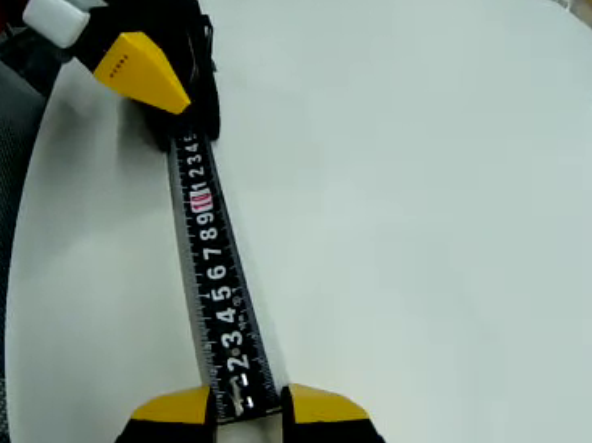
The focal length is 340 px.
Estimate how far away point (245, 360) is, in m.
0.118
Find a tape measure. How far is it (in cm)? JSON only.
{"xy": [231, 348], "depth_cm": 12.1}
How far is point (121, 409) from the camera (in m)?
0.124
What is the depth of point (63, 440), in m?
0.115
